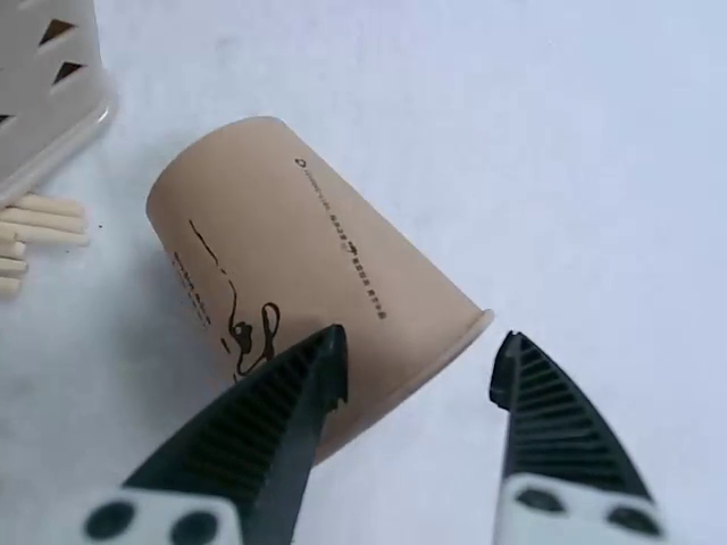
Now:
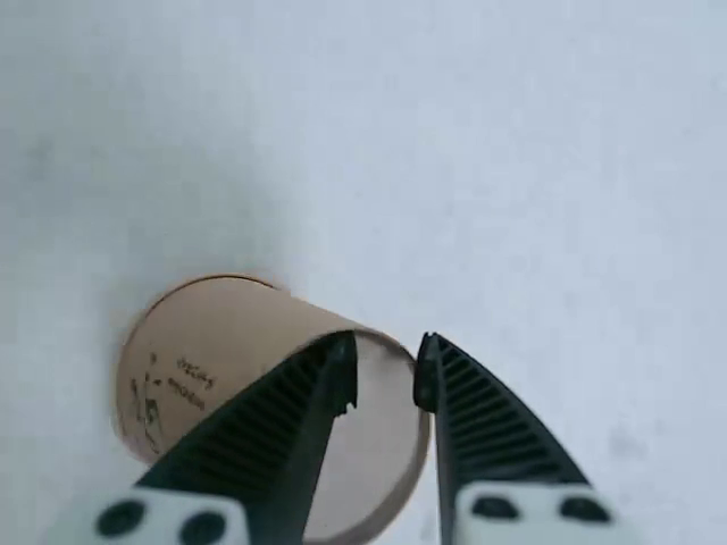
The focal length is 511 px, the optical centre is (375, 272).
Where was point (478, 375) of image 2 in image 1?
on the gripper
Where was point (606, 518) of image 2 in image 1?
on the gripper
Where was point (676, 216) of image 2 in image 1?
out of view
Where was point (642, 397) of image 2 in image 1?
out of view
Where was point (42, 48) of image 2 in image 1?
out of view
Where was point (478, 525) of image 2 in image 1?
on the gripper
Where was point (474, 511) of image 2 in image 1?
on the gripper
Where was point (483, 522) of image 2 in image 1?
on the gripper
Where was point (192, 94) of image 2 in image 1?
out of view
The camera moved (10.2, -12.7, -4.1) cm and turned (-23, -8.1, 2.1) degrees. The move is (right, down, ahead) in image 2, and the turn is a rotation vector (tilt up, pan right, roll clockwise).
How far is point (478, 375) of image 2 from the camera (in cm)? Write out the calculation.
Match in image 1: it moves with the camera, so can't triangulate
Estimated depth ≈ 11.4 cm
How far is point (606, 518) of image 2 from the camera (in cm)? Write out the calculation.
Match in image 1: it moves with the camera, so can't triangulate
Estimated depth ≈ 7.6 cm
